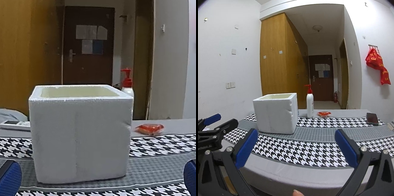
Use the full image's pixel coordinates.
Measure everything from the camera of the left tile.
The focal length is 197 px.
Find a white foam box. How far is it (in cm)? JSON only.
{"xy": [80, 134], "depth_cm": 32.2}
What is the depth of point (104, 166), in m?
0.349
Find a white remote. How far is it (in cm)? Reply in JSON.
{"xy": [16, 125], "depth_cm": 58.5}
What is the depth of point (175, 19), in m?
1.608
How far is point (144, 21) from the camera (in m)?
2.752
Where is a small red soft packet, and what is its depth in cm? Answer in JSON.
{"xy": [150, 128], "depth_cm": 58.6}
